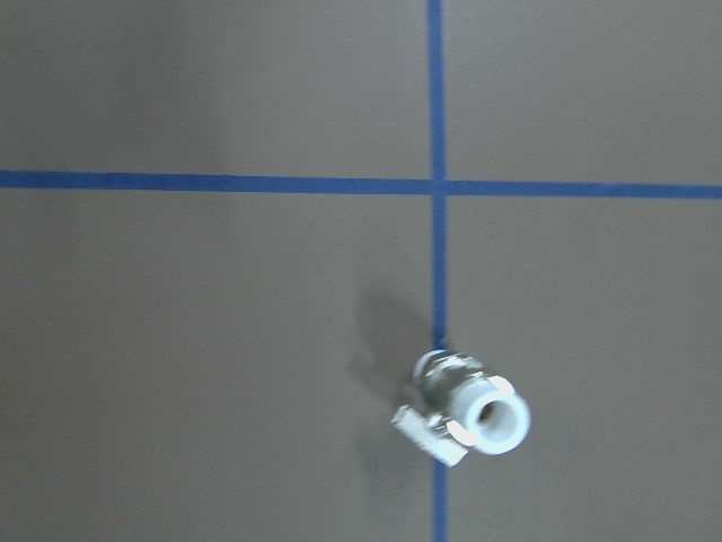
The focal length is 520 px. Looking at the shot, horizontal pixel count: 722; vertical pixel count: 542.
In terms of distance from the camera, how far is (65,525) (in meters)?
0.322

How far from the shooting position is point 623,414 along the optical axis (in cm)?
38.4

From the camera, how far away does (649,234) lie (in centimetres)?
37.5

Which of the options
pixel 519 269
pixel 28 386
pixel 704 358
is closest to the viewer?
pixel 28 386

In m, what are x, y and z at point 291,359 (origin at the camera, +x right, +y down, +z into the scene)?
(-0.045, 0.056, 0.338)

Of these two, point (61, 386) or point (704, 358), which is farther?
point (704, 358)

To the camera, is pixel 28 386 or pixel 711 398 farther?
pixel 711 398

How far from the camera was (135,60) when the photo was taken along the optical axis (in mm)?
307

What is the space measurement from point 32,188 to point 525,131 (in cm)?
30.9

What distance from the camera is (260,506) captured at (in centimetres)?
34.2

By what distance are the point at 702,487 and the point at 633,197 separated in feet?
0.760

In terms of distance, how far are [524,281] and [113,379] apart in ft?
0.898

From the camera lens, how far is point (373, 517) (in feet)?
1.168

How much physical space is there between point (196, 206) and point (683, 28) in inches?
14.00

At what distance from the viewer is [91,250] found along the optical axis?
1.024ft

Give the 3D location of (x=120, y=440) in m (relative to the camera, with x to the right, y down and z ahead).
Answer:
(-0.149, 0.104, 0.324)

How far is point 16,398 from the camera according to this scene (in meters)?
0.312

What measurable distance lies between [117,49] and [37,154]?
0.077 m

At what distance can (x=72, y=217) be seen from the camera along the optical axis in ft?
1.013

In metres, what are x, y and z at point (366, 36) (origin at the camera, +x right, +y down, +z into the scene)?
(0.003, -0.149, 0.329)

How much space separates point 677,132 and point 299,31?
0.273 meters

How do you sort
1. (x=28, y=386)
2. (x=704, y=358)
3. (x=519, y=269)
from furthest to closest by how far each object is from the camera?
1. (x=704, y=358)
2. (x=519, y=269)
3. (x=28, y=386)
